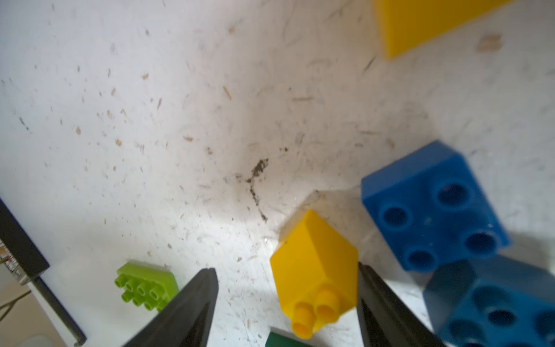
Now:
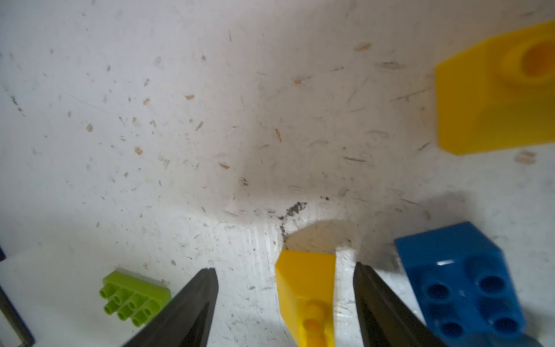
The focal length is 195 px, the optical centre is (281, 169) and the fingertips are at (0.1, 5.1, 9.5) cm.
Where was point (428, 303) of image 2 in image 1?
[388, 233]
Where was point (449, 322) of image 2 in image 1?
[417, 250]
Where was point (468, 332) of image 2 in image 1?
[440, 261]
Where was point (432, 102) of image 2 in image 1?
[368, 8]
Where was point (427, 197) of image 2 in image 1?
[385, 123]
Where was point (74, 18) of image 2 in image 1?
[44, 28]
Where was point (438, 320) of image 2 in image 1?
[405, 252]
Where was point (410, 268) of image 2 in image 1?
[368, 198]
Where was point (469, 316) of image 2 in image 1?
[438, 241]
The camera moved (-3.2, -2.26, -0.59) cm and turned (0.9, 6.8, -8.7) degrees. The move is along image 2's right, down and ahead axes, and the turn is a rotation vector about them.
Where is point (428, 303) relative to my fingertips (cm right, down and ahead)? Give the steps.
Match in image 1: (388, 233)
Lens distortion: small
Corrected for the turn = (388, 233) rotated by (-0.9, -6.8, 8.7) degrees = (350, 246)
Parallax in x = 350 − 428 = -78 px
Pixels from centre = 350 − 281 = 69 px
Depth = (focal length × move right − pixels from centre × move ahead) / parallax = (195 × (-3.2) − 69 × (-0.59)) / (-78) = (-624 − (-40.71)) / (-78) = -583.29 / (-78) = 7.5 cm
Right of the camera ≈ 5.6 cm
Down from the camera ≈ 4.8 cm
From the fingertips = (right, down, depth) − fingertips = (5.6, 4.8, 7.5) − (0.1, 5.1, 9.5) = (5.5, -0.3, -2.0) cm
Would the fingertips close on that exact spot? no
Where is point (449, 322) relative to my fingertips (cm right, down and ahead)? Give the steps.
Match in image 1: (417, 250)
Lens distortion: small
Corrected for the turn = (417, 250) rotated by (-0.9, -6.8, 8.7) degrees = (373, 265)
Parallax in x = 373 − 449 = -76 px
Pixels from centre = 373 − 281 = 92 px
Depth = (focal length × move right − pixels from centre × move ahead) / parallax = (195 × (-3.2) − 92 × (-0.59)) / (-76) = (-624 − (-54.28)) / (-76) = -569.72 / (-76) = 7.5 cm
Right of the camera ≈ 6.5 cm
Down from the camera ≈ 5.5 cm
From the fingertips = (right, down, depth) − fingertips = (6.5, 5.5, 7.5) − (0.1, 5.1, 9.5) = (6.4, 0.4, -2.0) cm
Would the fingertips close on that exact spot? no
